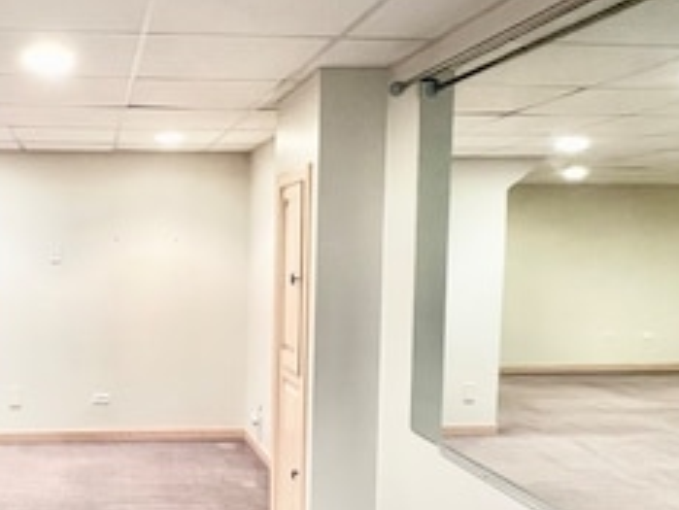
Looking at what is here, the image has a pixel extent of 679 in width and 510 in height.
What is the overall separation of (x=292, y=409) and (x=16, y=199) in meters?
3.54

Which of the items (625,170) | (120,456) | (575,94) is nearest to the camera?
(575,94)

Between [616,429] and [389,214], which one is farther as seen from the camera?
[616,429]

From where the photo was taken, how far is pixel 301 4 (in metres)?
2.50

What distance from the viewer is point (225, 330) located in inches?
254

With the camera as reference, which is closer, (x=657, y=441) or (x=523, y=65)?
(x=523, y=65)

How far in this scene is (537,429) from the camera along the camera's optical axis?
21.2 ft

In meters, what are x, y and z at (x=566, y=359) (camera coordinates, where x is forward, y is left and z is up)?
(8.61, -2.29, -1.18)

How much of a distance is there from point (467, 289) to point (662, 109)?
2.56 metres

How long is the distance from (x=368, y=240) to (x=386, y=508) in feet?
4.19

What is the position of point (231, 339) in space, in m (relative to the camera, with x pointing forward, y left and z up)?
(6.47, 1.05, -0.78)

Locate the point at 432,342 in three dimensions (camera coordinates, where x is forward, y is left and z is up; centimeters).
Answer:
(328, -35, -39)

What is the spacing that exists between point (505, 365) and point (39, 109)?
5946 millimetres

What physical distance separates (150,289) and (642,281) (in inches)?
210

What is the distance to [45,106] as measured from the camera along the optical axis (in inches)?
156

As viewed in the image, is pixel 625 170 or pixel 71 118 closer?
pixel 71 118

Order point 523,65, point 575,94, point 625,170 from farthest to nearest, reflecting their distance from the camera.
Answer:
point 625,170
point 575,94
point 523,65

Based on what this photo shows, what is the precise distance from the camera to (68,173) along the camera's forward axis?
19.6ft

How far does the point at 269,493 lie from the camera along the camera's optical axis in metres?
4.63

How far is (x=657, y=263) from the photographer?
8.62 meters

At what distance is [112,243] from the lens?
6129 millimetres

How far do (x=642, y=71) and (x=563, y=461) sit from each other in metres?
2.95

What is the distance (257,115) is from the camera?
14.7 feet
